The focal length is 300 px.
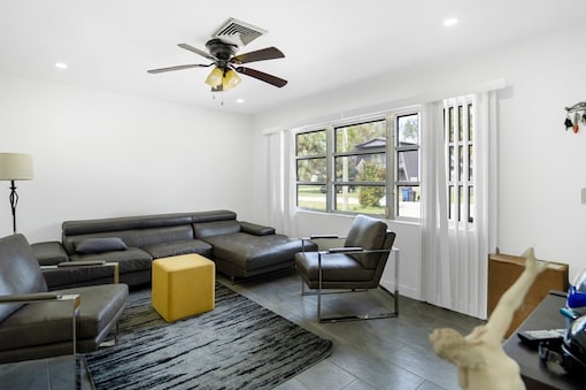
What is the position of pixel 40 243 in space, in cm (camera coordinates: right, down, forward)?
(-304, 57, 357)

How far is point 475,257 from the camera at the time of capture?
2885 mm

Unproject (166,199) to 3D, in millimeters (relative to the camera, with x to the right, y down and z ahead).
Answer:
(-2051, 58, 4764)

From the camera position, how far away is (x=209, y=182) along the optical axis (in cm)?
525

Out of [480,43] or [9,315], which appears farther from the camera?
[480,43]

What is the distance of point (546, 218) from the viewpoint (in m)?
2.54

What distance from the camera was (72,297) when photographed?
5.99 feet

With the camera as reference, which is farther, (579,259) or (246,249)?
(246,249)

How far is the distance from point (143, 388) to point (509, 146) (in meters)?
3.40

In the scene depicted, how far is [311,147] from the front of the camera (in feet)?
15.7

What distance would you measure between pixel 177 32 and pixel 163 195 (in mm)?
2948

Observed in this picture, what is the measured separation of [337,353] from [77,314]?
1.77 m

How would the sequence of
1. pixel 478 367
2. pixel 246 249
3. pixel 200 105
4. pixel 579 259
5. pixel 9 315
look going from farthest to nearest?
pixel 200 105 > pixel 246 249 > pixel 579 259 > pixel 9 315 > pixel 478 367

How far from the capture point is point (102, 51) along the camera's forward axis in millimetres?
2738

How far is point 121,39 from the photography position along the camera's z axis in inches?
98.2

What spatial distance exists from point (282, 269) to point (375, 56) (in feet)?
9.31

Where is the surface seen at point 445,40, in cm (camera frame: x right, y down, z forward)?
(133, -136, 256)

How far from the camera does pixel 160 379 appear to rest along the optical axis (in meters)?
1.98

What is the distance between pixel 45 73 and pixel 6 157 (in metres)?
1.23

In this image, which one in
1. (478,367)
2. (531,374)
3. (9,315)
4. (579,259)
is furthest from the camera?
(579,259)

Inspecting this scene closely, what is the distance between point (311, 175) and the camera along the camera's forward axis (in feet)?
15.7

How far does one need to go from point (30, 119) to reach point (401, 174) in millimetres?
4628

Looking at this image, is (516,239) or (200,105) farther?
(200,105)
